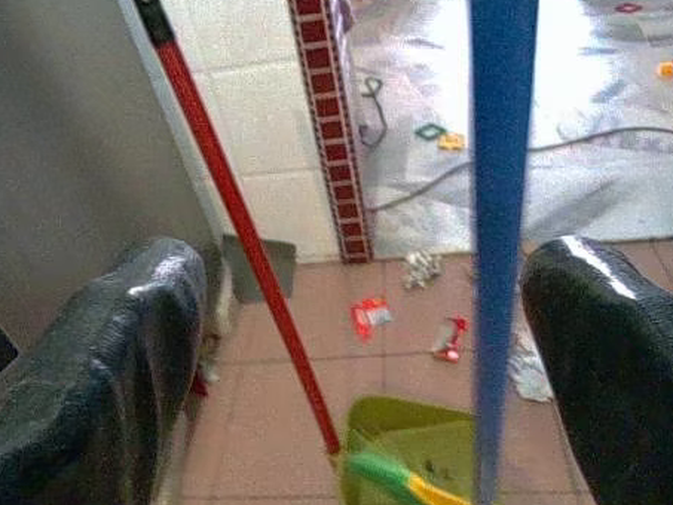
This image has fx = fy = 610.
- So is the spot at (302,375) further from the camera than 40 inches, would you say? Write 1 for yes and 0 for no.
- 0
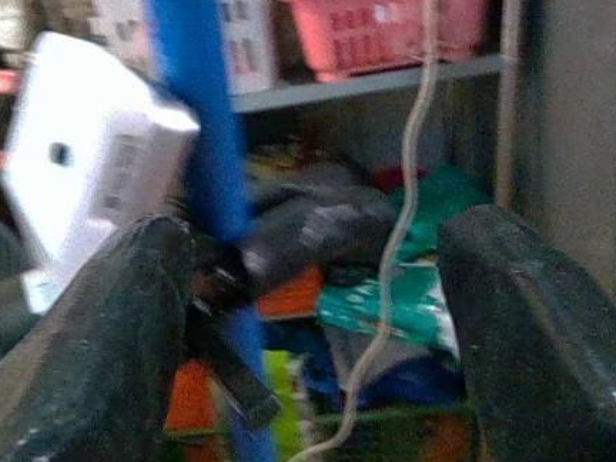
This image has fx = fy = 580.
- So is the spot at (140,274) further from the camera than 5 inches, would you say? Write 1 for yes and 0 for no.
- 0
